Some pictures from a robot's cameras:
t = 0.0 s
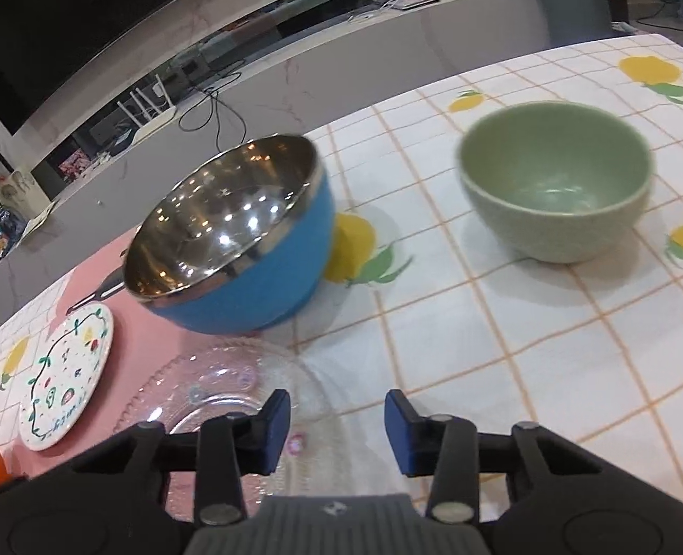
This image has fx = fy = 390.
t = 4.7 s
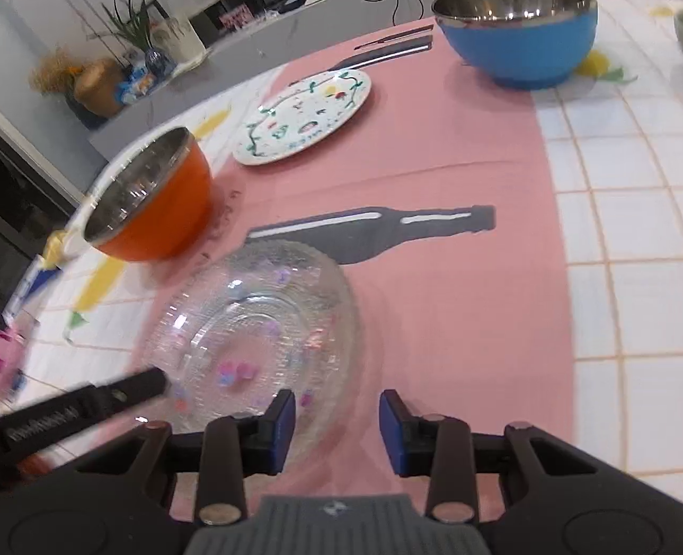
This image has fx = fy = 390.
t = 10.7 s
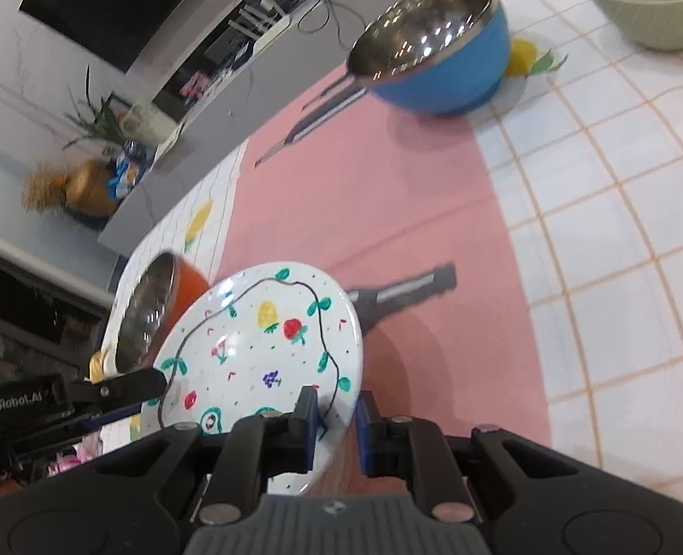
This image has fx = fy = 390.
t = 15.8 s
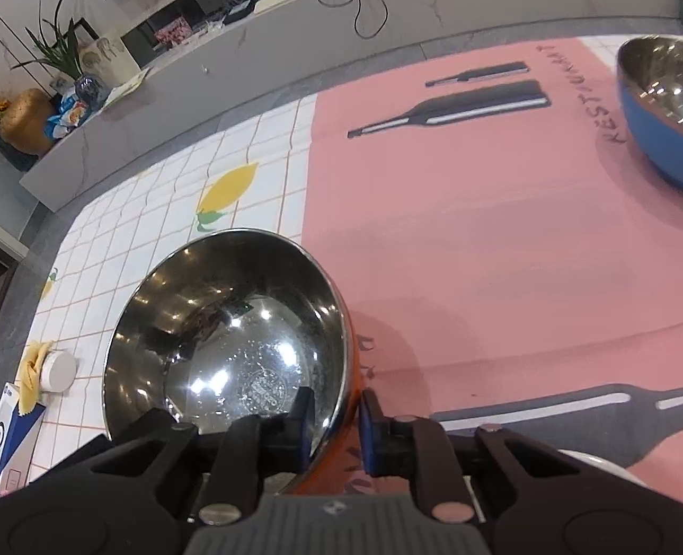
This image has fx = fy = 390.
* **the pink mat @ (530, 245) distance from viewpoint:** 0.208 m
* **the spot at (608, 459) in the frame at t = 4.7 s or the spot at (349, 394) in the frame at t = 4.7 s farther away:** the spot at (349, 394) in the frame at t = 4.7 s
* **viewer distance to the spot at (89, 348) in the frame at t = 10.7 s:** 2.312 m
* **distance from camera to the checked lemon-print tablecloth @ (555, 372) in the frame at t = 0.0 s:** 0.140 m
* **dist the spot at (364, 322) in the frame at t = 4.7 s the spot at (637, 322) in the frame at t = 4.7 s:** 0.125 m
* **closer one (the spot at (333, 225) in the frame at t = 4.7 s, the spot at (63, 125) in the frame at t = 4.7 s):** the spot at (333, 225) in the frame at t = 4.7 s
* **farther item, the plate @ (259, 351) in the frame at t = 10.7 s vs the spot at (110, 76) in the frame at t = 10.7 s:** the spot at (110, 76) in the frame at t = 10.7 s
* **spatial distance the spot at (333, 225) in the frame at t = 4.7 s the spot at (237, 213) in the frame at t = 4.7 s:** 0.098 m
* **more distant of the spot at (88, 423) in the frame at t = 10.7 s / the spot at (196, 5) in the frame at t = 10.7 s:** the spot at (196, 5) in the frame at t = 10.7 s
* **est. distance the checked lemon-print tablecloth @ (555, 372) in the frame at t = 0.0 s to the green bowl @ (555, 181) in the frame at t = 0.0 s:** 0.104 m
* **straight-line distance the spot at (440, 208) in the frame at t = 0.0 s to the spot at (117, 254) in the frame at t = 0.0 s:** 0.332 m
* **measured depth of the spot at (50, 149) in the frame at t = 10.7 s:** 1.712 m
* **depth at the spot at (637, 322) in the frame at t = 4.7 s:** 0.129 m
